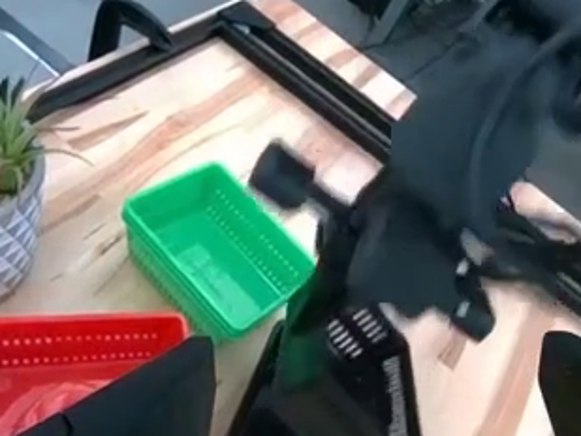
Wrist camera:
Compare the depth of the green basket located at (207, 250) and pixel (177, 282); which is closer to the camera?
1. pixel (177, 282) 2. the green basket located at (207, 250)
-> 1
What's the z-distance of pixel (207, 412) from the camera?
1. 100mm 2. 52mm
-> 1
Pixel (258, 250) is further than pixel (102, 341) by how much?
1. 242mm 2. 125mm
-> 2
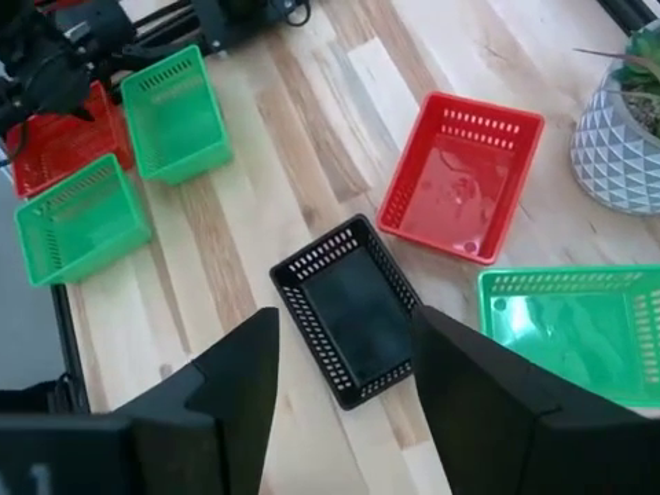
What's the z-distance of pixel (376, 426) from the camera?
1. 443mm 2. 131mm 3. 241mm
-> 1
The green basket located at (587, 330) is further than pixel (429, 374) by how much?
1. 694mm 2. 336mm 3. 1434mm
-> 2
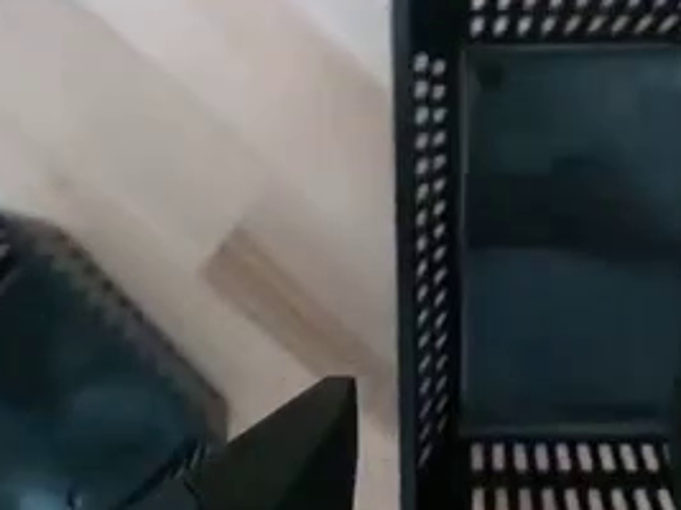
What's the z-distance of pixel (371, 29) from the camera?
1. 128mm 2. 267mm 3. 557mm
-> 2
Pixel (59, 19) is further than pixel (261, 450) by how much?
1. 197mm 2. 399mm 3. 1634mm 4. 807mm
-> 1
